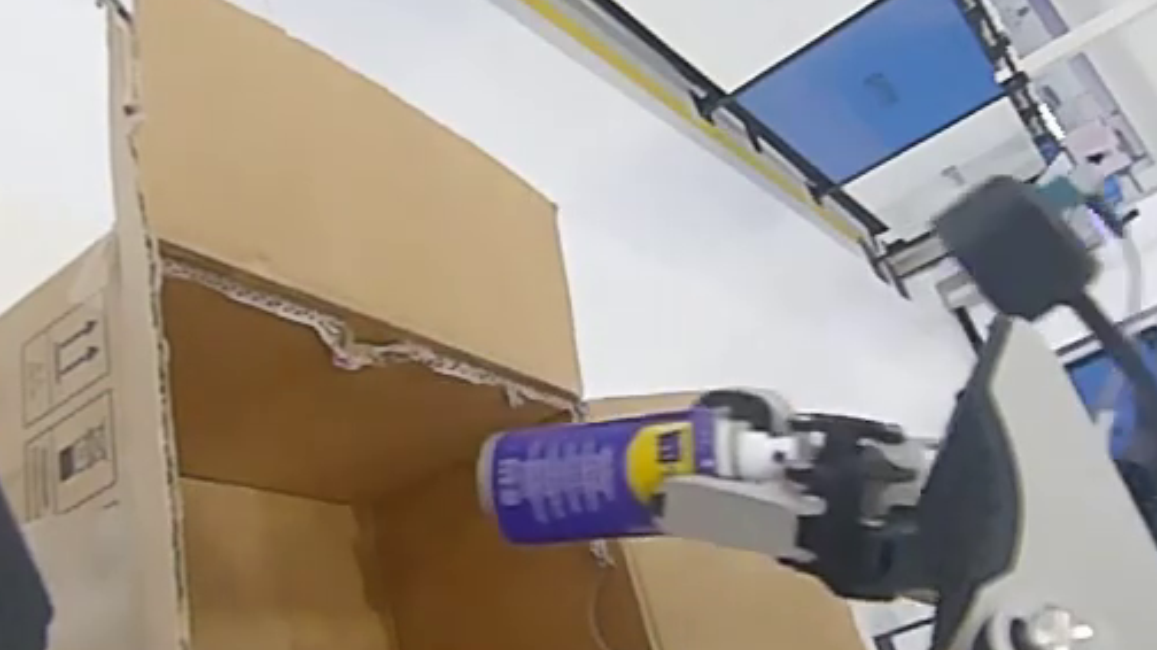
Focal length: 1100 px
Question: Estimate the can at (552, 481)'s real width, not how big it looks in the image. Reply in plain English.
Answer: roughly 0.043 m

